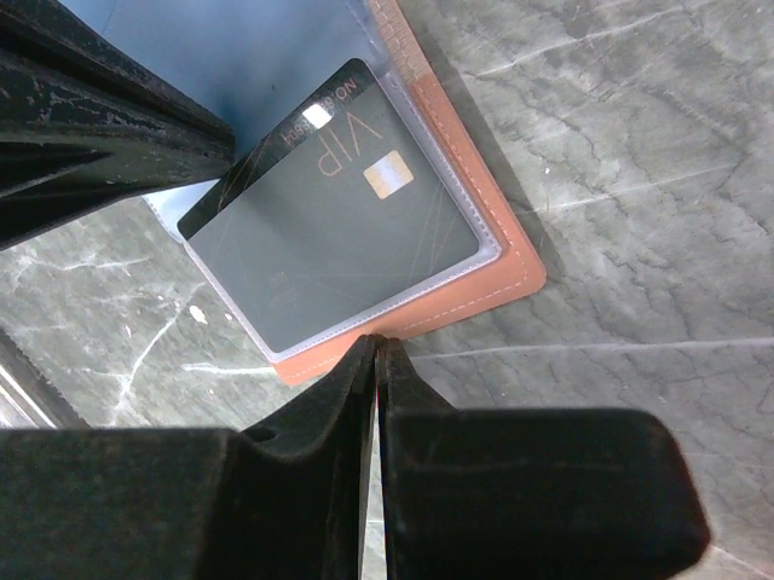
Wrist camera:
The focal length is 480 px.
the black VIP card_width - 58 mm.
3D distance between the card holder seen at x=292, y=45 and the black VIP card seen at x=336, y=216 - 44 mm.
